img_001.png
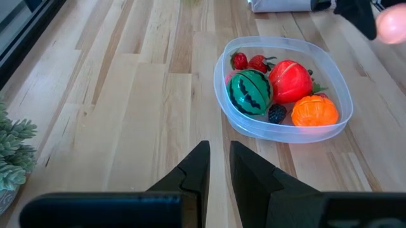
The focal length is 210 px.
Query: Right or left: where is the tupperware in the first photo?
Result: Right.
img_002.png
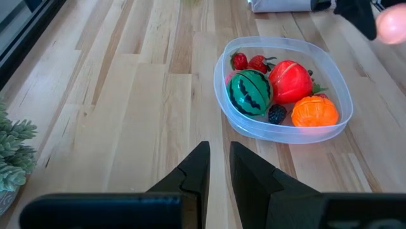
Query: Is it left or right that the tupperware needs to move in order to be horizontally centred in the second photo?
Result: Left.
